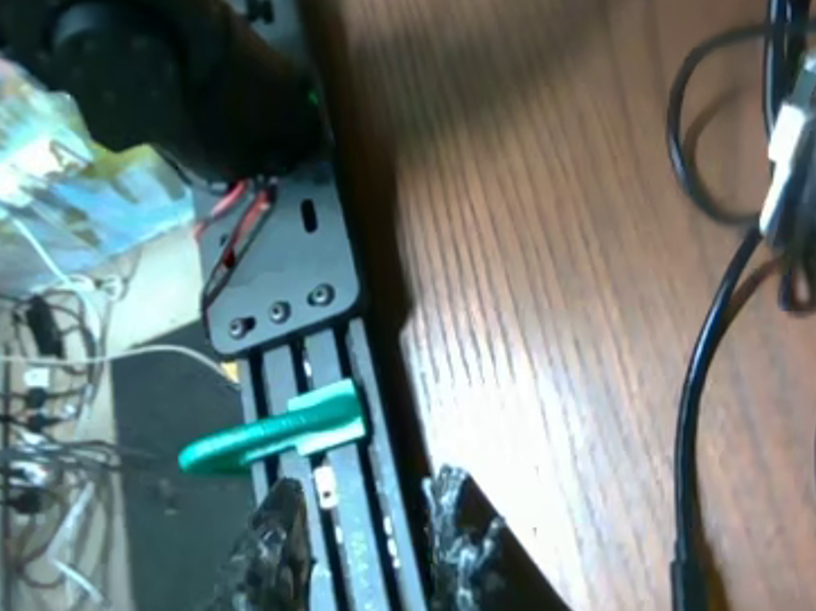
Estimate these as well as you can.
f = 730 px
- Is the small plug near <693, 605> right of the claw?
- Yes
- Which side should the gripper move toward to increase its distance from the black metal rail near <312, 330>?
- Right
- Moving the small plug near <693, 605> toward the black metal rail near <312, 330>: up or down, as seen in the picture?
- Up
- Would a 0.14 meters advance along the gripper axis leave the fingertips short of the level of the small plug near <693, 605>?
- No
